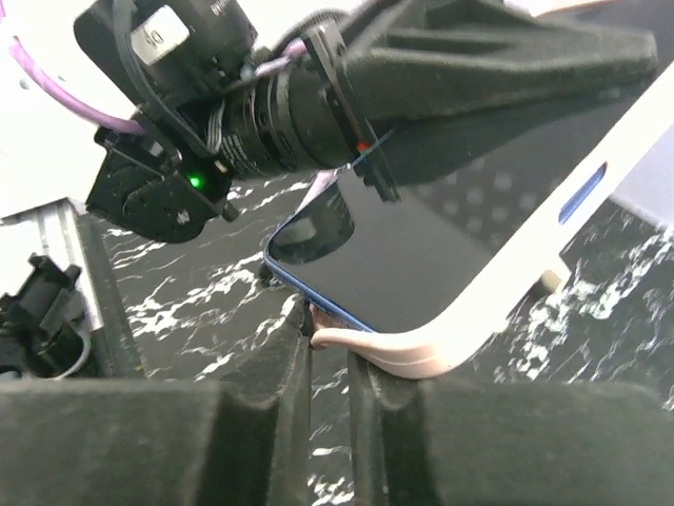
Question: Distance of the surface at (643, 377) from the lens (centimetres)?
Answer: 44.4 centimetres

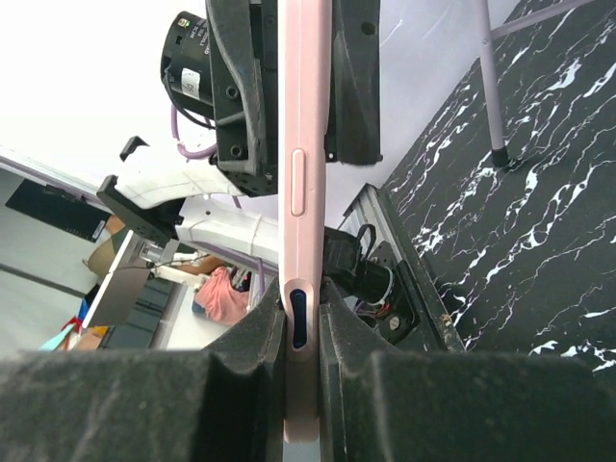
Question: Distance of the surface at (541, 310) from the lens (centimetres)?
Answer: 35.3 centimetres

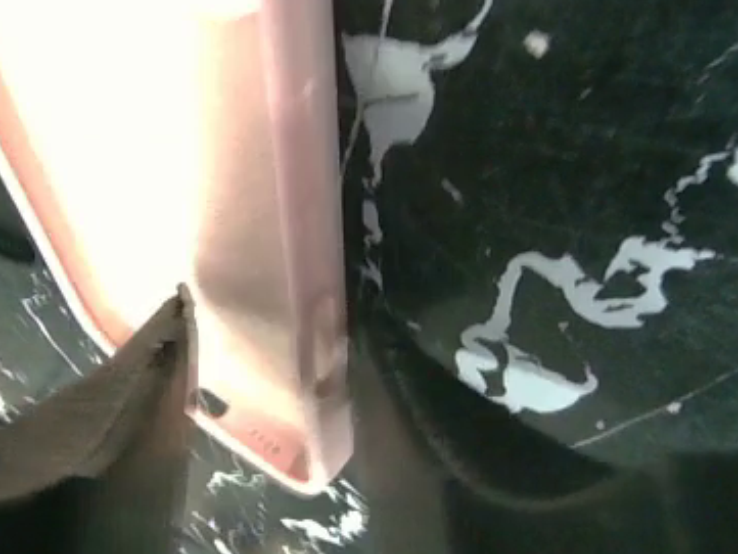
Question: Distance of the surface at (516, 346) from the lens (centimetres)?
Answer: 13.9 centimetres

